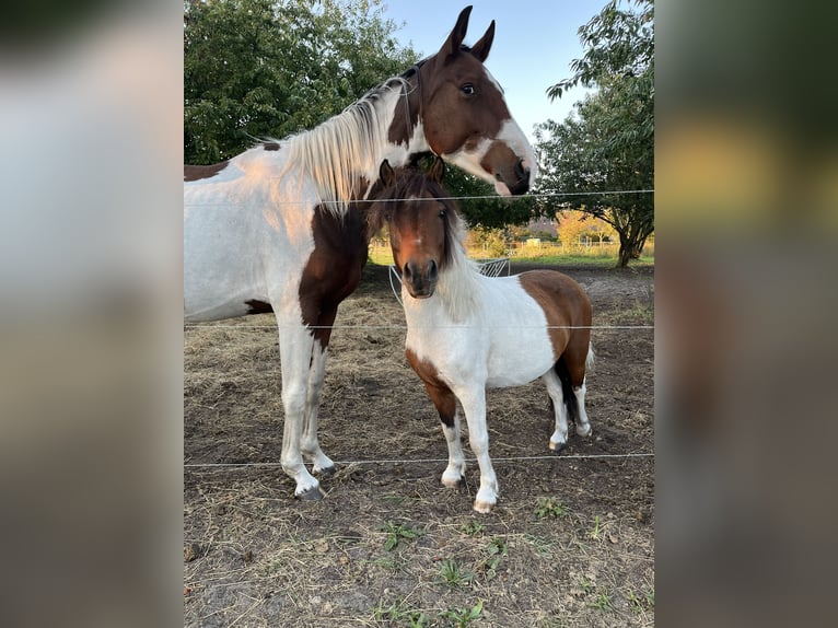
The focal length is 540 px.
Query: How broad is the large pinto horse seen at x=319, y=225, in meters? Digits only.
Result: 0.525
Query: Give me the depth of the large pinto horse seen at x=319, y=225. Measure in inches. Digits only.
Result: 74.9
